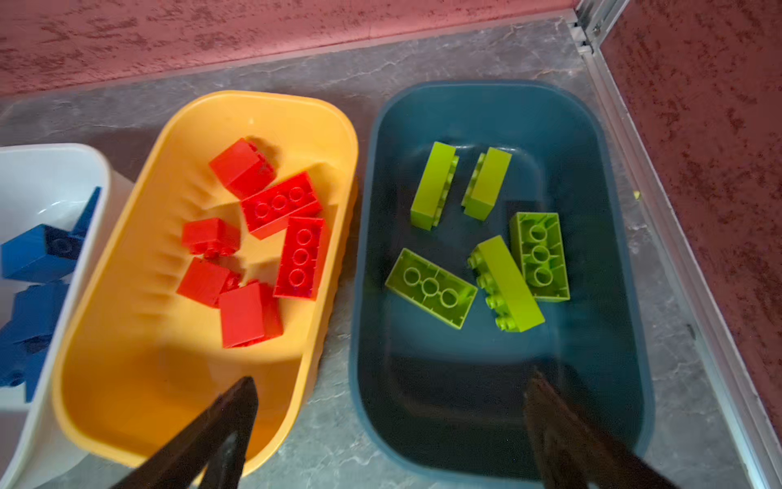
Operator: Turned upside down by a half turn, would the image show the yellow tub near (142,367) in its left half?
Robot: no
Operator: Could a small rightward step, from the camera's view, help line the gripper up with the lime oblong brick near (536,230)?
Robot: yes
